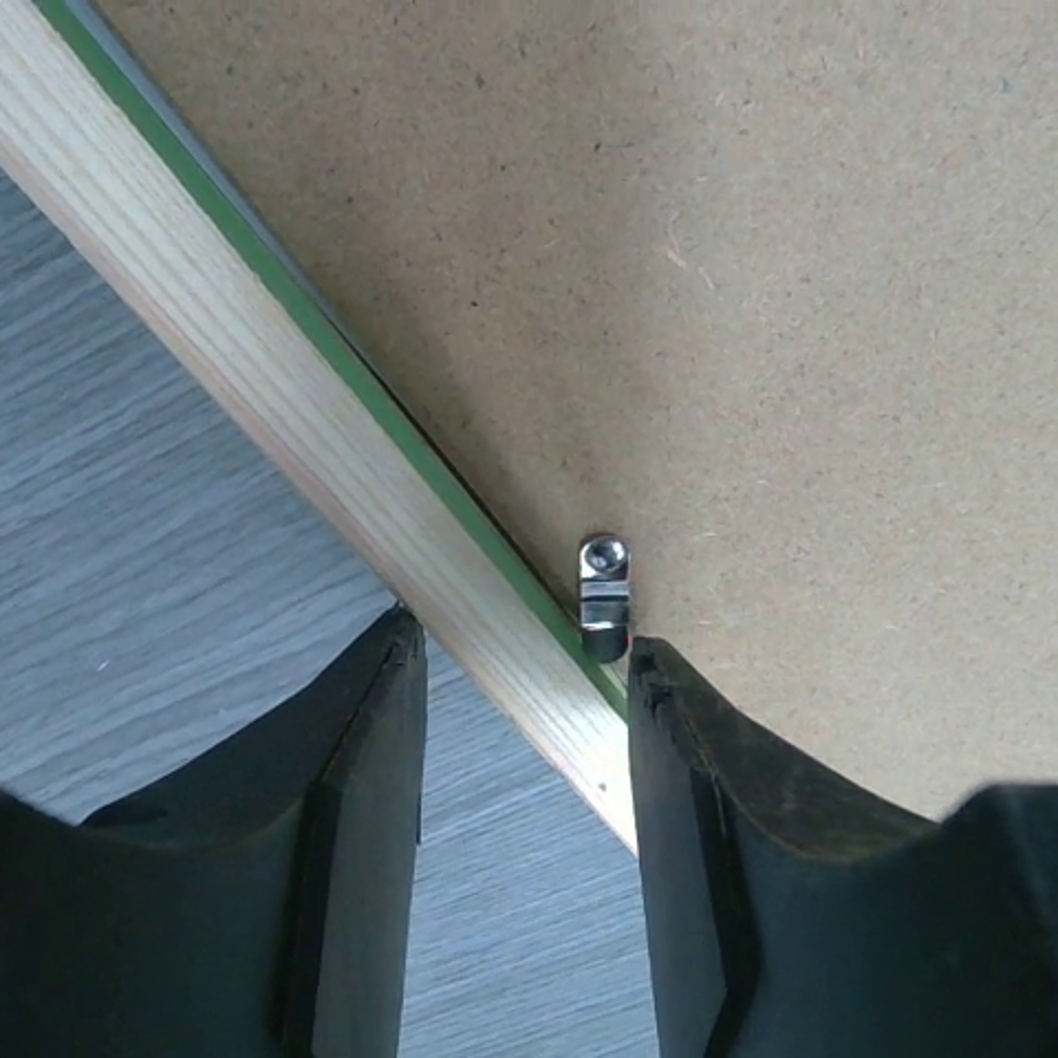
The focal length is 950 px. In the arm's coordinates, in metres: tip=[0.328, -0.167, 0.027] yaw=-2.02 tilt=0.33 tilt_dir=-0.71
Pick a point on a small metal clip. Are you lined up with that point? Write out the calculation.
Small metal clip: at (607, 549)
Where the gripper would land: (530, 647)
Gap right in the picture ≈ 0.011 m
Gap up in the picture ≈ 0.015 m
Picture right, in the arm's axes = (cos(yaw), sin(yaw)) = (cos(-2.02), sin(-2.02)) = (-0.434, -0.901)
Picture up, in the arm's axes = (-sin(yaw), cos(yaw)) = (0.901, -0.434)
Move = gap right × picture right + gap up × picture up = 0.011 × (-0.434, -0.901) + 0.015 × (0.901, -0.434) = (0.009, -0.016) m
Goal = tip + move = (0.328, -0.167) + (0.009, -0.016) = (0.337, -0.183) m
Distance to move = √(0.009² + (-0.016)²) = 0.018 m
Lined up (within 0.02 m)? 0.018 < 0.02, so yes
